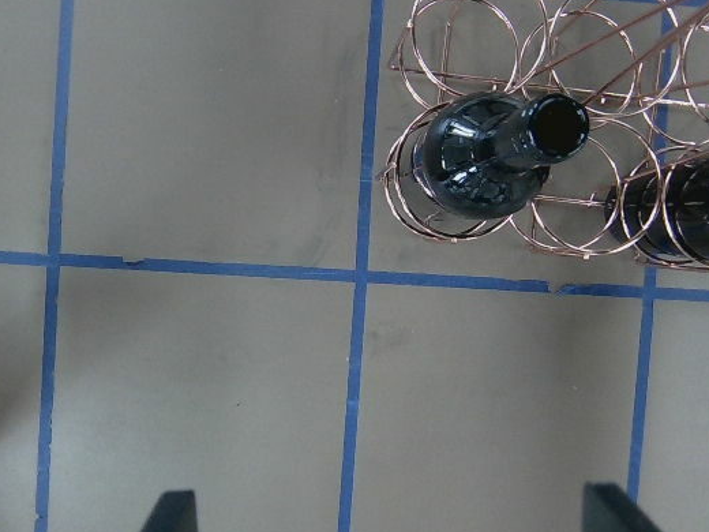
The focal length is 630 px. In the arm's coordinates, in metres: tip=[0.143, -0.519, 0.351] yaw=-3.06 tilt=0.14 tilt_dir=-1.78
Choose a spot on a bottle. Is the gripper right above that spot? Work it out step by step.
Bottle: at (488, 150)
Where the gripper would land: (338, 347)
Error right in the picture ~ 0.070 m
Error up in the picture ~ 0.117 m
Picture right, in the arm's axes = (cos(yaw), sin(yaw)) = (cos(-3.06), sin(-3.06)) = (-0.997, -0.082)
Picture up, in the arm's axes = (-sin(yaw), cos(yaw)) = (0.082, -0.997)
Move = error right * picture right + error up * picture up = 0.070 * (-0.997, -0.082) + 0.117 * (0.082, -0.997) = (-0.060, -0.122) m
New position = tip + move = (0.143, -0.519) + (-0.060, -0.122) = (0.083, -0.641) m
Length of the move = sqrt((-0.060)**2 + (-0.122)**2) = 0.136 m
Lined up (within 0.02 m)? 0.136 >= 0.02, so no
